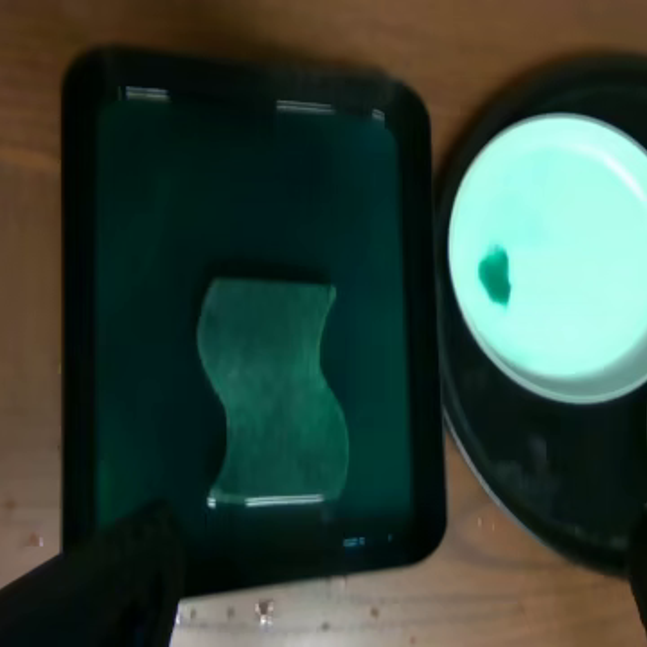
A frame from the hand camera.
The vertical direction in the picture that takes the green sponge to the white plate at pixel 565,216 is up.
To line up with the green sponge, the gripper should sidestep left.
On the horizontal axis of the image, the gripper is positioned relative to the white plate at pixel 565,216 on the left.
